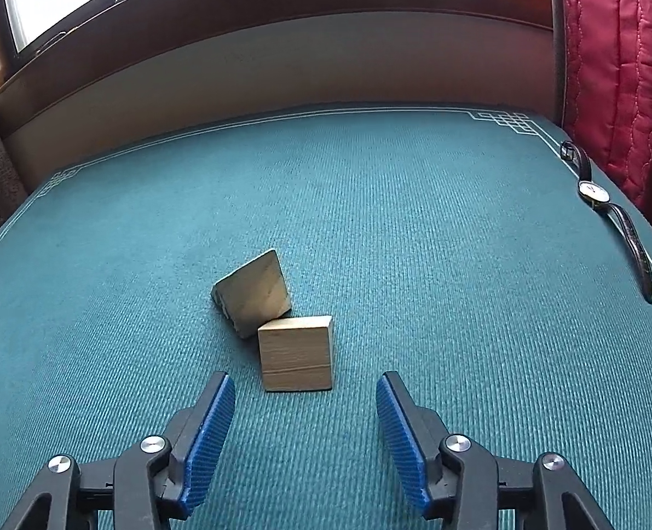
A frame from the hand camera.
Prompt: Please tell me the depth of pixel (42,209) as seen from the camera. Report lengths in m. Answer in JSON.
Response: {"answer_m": 0.335}

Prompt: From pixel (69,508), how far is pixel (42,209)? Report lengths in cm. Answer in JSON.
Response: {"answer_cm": 45.8}

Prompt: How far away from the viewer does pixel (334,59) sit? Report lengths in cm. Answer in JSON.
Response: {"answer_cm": 38.6}

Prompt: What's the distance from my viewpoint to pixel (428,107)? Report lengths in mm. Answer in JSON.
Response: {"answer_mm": 361}

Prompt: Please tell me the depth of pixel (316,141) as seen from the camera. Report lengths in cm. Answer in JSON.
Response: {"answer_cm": 31.0}

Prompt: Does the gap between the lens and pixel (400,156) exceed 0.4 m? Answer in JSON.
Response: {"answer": false}

